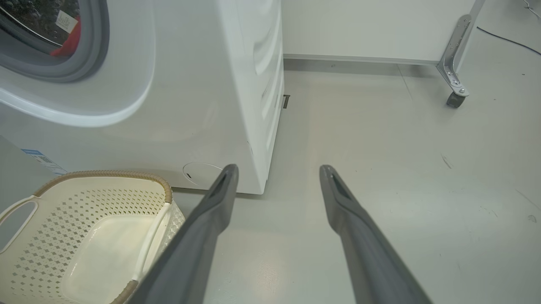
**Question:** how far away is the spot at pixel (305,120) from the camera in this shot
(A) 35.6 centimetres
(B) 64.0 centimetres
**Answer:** (B)

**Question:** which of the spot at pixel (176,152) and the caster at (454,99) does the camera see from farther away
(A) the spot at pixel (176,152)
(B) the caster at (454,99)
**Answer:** (B)

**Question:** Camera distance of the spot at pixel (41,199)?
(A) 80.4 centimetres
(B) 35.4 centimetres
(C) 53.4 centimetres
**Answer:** (B)

